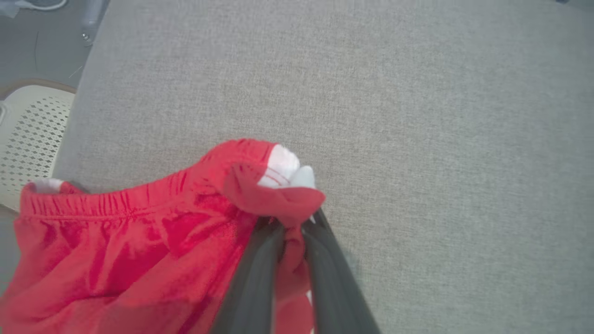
Operator: From where this photo was taken, how far away is the spot at pixel (484, 221)?
Robot: The spot at pixel (484, 221) is at a depth of 6.4 inches.
Operator: How much greater is the camera distance to the spot at pixel (349, 12) than to the spot at pixel (523, 248)?
Robot: Seen from the camera, the spot at pixel (349, 12) lies further off than the spot at pixel (523, 248) by about 1.6 inches.
Operator: Figure out whether the spot at pixel (358, 44) or the spot at pixel (118, 185) is nearer the camera.
Robot: In the comparison between the spot at pixel (118, 185) and the spot at pixel (358, 44), the closer to the camera is the spot at pixel (118, 185).
